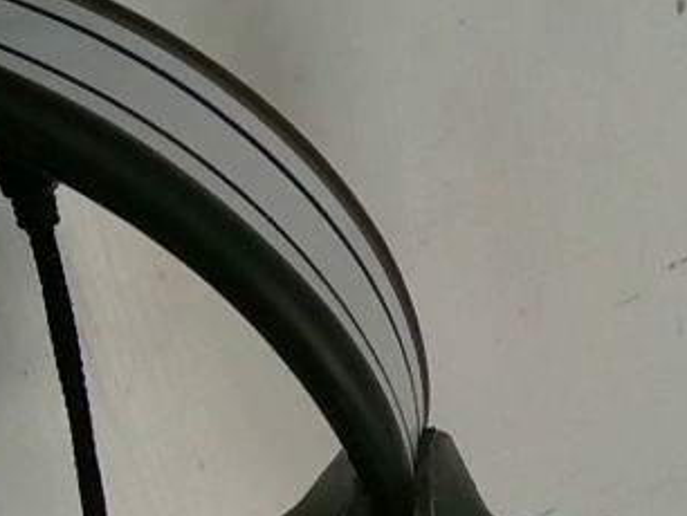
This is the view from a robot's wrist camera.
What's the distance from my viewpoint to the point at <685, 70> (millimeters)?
I'd say 380 millimeters.
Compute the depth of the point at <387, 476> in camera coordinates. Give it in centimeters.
It's roughly 11.0 centimeters from the lens.
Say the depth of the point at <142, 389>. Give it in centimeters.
Roughly 28.8 centimeters from the viewpoint.
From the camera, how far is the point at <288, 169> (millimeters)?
It's about 121 millimeters away.
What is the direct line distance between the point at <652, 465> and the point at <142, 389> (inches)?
About 10.0 inches.
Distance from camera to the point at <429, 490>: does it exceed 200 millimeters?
No
